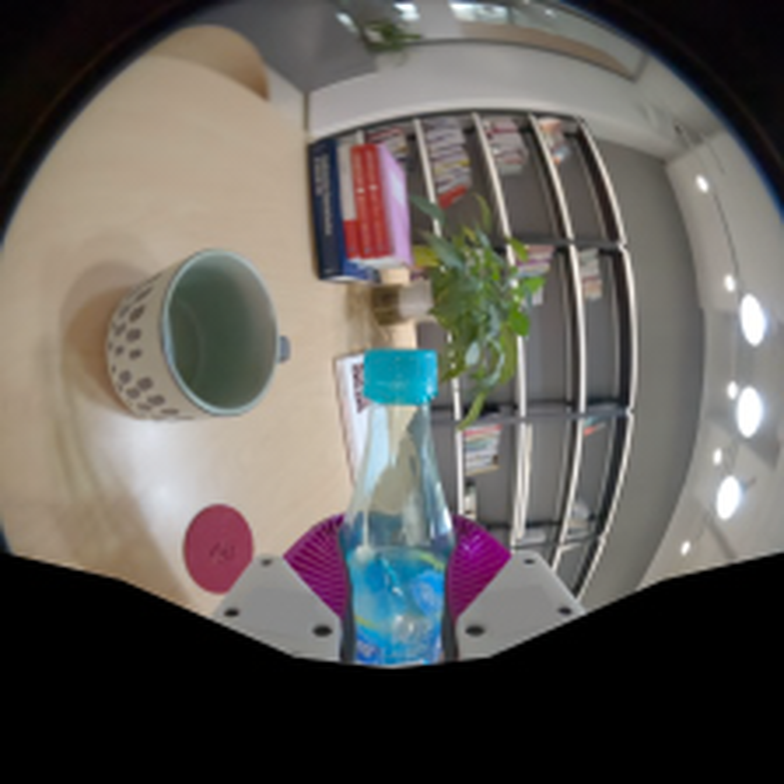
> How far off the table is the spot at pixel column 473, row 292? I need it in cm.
22.2cm
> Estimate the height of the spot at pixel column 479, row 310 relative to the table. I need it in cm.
22.9cm
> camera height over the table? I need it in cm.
21.8cm
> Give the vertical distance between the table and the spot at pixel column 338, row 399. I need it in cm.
0.0cm
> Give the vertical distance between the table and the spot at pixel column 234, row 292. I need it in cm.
7.0cm
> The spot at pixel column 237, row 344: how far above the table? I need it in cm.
5.7cm
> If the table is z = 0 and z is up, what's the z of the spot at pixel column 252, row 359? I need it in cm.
7.3cm
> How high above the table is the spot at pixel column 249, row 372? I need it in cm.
7.3cm
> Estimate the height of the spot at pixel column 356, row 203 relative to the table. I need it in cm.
7.1cm
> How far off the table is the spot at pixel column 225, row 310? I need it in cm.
5.2cm
